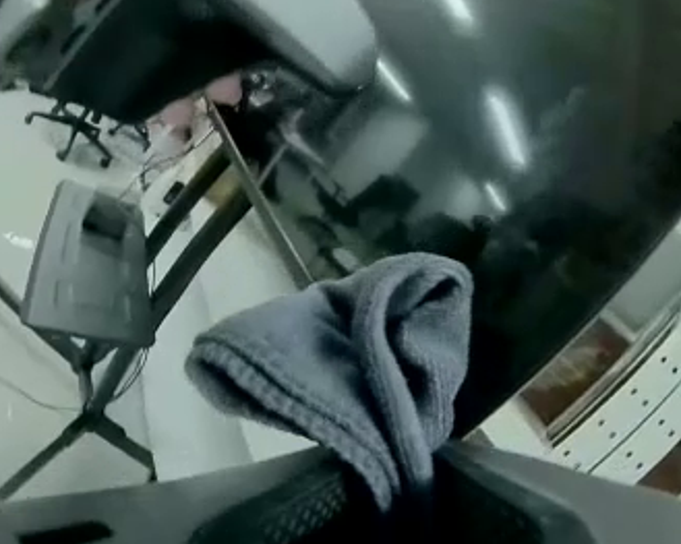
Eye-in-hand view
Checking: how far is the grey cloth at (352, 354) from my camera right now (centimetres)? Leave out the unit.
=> 9.3
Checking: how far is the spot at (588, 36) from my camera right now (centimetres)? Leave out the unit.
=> 14.3
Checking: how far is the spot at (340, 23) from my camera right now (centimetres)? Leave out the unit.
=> 9.2
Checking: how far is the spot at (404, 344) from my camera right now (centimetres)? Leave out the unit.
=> 9.3
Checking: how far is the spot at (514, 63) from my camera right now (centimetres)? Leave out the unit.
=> 17.5
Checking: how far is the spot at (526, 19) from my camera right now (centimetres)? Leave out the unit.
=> 17.9
